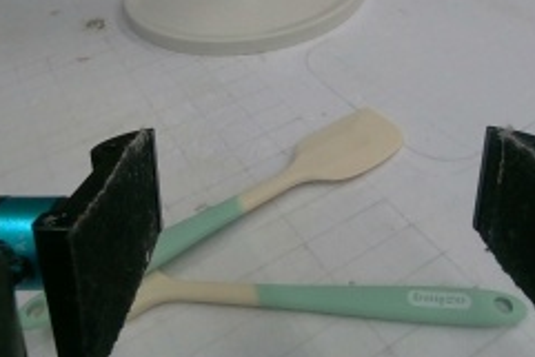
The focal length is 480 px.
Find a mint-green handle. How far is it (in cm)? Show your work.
Position in the image: (462, 307)
Opposite edges: (258, 293), (526, 311)
Size in pixels = sqrt((526 - 258)**2 + (311 - 293)**2) = 269 px
True size ~ 10.5 cm
Depth = focal length * true size / size in pixels = 480 * 10.5 / 269 = 18.7 cm
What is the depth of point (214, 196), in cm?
25.1
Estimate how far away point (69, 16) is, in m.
0.42
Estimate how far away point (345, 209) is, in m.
0.24
